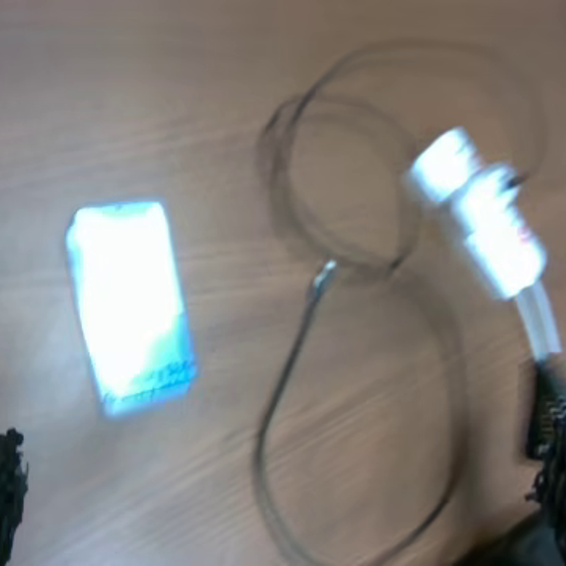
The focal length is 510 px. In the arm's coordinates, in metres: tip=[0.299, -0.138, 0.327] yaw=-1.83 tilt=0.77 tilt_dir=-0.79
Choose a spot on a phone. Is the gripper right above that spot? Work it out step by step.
Phone: pixel (128, 288)
Where the gripper would land: (69, 400)
Error right in the image ~ 0.038 m
Error up in the image ~ 0.089 m
Image right, in the arm's axes = (cos(yaw), sin(yaw)) = (cos(-1.83), sin(-1.83)) = (-0.256, -0.967)
Image up, in the arm's axes = (-sin(yaw), cos(yaw)) = (0.967, -0.256)
Move = error right * image right + error up * image up = 0.038 * (-0.256, -0.967) + 0.089 * (0.967, -0.256) = (0.076, -0.060) m
Target = tip + move = (0.299, -0.138) + (0.076, -0.060) = (0.375, -0.198) m
Distance to move = sqrt(0.076**2 + (-0.060)**2) = 0.097 m
Lined up (within 0.02 m)? 0.097 >= 0.02, so no
